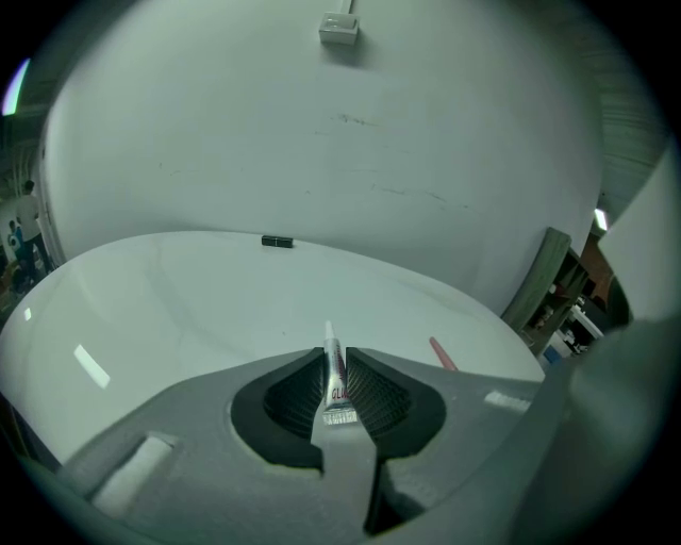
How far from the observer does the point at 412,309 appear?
24.3cm

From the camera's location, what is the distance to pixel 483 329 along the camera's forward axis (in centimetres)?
21.3

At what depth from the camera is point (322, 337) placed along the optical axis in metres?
0.177

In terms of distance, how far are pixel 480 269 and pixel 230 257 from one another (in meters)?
0.788

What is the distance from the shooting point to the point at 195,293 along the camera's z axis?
0.194m

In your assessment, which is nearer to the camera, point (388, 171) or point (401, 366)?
point (401, 366)

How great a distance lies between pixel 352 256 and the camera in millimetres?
389

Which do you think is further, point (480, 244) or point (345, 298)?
point (480, 244)

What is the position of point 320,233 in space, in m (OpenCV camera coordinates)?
(-0.047, -0.102, 0.426)

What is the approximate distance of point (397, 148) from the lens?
32.5 centimetres

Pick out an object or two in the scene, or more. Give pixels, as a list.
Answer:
- small clear tube (335, 373)

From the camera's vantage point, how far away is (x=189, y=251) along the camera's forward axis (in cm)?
28.7

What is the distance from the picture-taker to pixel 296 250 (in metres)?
0.366

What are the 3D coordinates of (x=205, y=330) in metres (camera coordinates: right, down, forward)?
(-0.154, 0.069, 0.150)

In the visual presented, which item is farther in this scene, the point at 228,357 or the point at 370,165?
the point at 370,165

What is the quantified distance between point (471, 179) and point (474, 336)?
43.8cm

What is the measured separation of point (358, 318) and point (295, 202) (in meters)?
0.328

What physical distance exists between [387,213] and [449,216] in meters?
0.196
